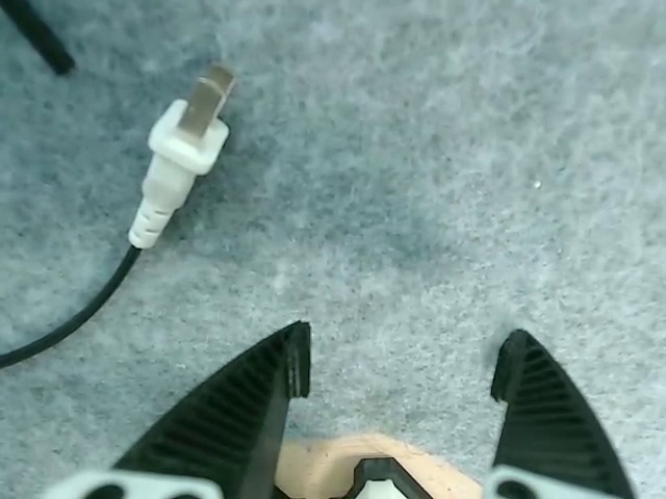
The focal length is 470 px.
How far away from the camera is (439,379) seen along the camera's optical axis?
15.7cm

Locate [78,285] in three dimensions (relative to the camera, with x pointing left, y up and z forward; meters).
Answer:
(0.082, -0.011, 0.145)

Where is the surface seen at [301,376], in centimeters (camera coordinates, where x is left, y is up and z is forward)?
(1.1, -3.2, 11.9)

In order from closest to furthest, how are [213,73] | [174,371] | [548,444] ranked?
1. [548,444]
2. [213,73]
3. [174,371]

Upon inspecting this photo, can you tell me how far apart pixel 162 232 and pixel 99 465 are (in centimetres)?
11.1

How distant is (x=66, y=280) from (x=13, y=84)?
5.8 centimetres

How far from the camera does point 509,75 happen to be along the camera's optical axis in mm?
112

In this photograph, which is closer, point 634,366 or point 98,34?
point 98,34

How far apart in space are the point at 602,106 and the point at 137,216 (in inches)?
4.70

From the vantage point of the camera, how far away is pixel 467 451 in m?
0.17

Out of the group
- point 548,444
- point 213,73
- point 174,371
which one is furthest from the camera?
point 174,371

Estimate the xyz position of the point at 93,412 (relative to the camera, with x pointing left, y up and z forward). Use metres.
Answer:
(0.091, -0.059, 0.171)

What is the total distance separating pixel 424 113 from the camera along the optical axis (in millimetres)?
117

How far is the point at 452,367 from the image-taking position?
0.15 metres

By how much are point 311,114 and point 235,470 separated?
0.08 m

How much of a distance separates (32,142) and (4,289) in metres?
0.05

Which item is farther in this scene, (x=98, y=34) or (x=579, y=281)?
(x=579, y=281)

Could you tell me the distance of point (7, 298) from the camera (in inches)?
5.85

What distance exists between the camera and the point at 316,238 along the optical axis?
5.29 inches

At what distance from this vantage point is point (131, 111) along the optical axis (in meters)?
0.12

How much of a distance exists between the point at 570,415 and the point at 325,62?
0.09 m

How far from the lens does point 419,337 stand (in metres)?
0.15

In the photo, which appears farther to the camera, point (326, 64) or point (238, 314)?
point (238, 314)
